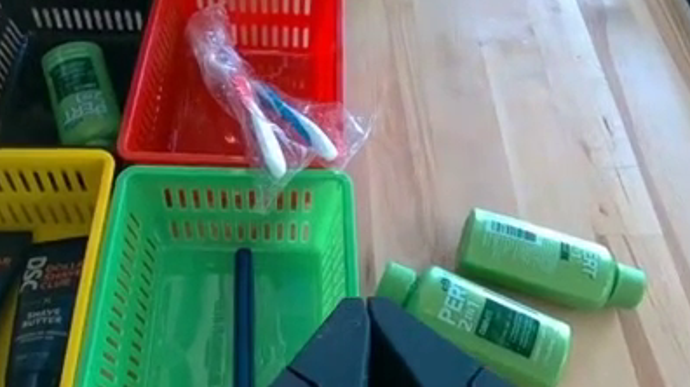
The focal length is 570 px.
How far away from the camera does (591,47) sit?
17.25 inches

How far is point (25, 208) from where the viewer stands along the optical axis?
0.963 feet

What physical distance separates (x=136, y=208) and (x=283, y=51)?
174 millimetres

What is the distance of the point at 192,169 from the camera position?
10.80 inches

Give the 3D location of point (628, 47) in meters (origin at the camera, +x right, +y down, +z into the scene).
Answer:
(0.215, -0.110, 0.443)

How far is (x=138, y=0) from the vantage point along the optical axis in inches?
14.81

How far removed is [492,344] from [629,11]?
331 millimetres

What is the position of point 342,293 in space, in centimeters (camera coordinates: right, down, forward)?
(-0.1, 4.6, 25.5)

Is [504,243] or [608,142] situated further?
[608,142]

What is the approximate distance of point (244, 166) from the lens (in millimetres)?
277

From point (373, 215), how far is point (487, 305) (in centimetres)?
8.9

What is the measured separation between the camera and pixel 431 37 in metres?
0.429

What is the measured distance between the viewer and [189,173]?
27.3cm

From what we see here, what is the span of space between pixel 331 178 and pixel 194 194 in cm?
7.0

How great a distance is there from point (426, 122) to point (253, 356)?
0.194m

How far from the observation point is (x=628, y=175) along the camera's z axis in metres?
0.373

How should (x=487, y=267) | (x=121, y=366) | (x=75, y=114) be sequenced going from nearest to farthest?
(x=121, y=366) < (x=487, y=267) < (x=75, y=114)

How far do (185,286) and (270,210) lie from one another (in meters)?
0.063

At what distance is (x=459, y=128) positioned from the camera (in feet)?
1.255

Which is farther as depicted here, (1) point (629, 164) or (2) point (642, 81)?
(2) point (642, 81)

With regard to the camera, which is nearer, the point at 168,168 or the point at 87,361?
the point at 87,361

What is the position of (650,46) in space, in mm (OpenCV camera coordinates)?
(234, -113, 446)

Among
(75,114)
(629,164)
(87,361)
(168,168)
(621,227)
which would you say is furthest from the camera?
(629,164)
